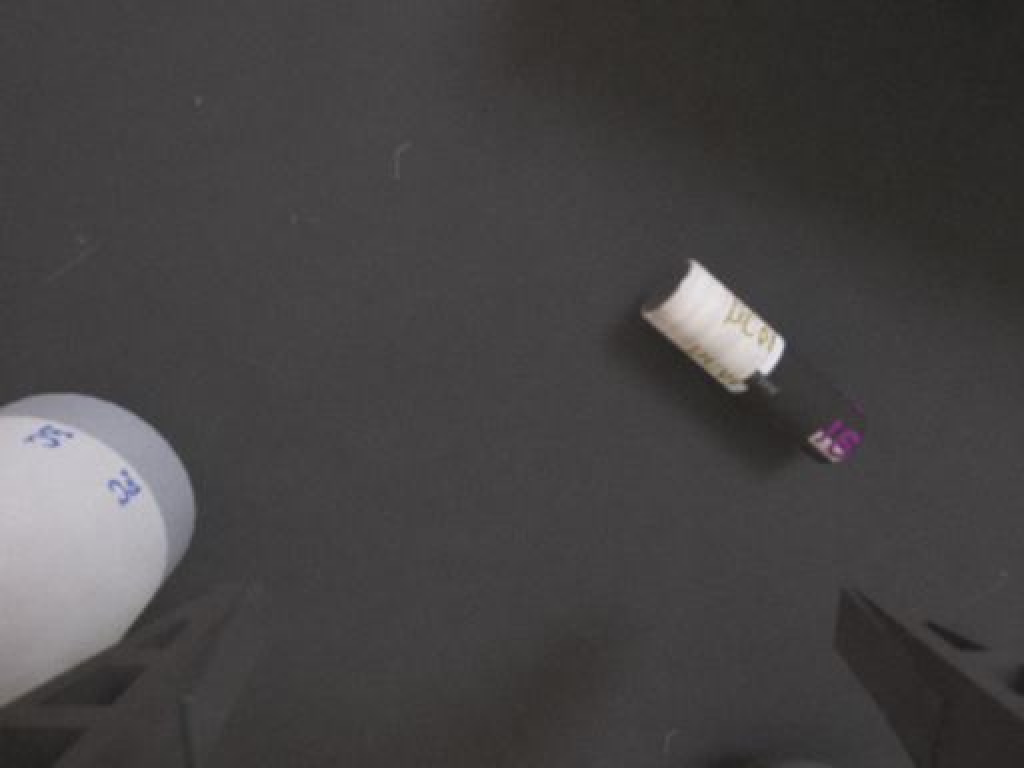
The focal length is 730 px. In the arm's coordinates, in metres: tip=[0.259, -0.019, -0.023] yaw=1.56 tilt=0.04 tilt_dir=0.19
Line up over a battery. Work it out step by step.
Battery: pixel (755, 363)
Where the gripper would land: (534, 488)
Gap right in the picture ≈ 0.041 m
Gap up in the picture ≈ 0.033 m
Picture right, in the arm's axes = (cos(yaw), sin(yaw)) = (cos(1.56), sin(1.56)) = (0.011, 1.000)
Picture up, in the arm's axes = (-sin(yaw), cos(yaw)) = (-1.000, 0.011)
Move = gap right * picture right + gap up * picture up = 0.041 * (0.011, 1.000) + 0.033 * (-1.000, 0.011) = (-0.033, 0.041) m
Goal = tip + move = (0.259, -0.019) + (-0.033, 0.041) = (0.226, 0.022) m
Distance to move = sqrt((-0.033)^2 + 0.041^2) = 0.053 m
Lined up before moving (within 0.02 m)? 0.053 >= 0.02, so no
